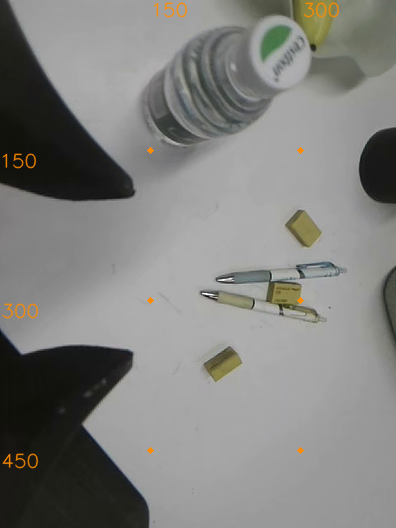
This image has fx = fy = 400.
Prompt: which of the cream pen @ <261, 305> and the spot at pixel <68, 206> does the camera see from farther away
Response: The cream pen @ <261, 305>

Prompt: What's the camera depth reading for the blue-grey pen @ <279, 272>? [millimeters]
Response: ~400 millimeters

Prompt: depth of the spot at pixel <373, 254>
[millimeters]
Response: ~451 millimeters

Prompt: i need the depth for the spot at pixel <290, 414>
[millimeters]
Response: ~448 millimeters

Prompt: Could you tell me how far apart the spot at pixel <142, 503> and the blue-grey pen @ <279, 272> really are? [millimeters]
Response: ~262 millimeters

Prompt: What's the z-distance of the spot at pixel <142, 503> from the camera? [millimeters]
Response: ~399 millimeters

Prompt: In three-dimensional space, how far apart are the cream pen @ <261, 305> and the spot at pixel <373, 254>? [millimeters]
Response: ~149 millimeters

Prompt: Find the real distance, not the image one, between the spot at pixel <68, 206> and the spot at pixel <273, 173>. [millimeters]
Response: ~187 millimeters

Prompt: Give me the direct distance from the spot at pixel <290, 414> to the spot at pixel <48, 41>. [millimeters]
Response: ~413 millimeters

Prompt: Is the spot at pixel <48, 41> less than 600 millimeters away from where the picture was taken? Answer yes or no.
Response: Yes

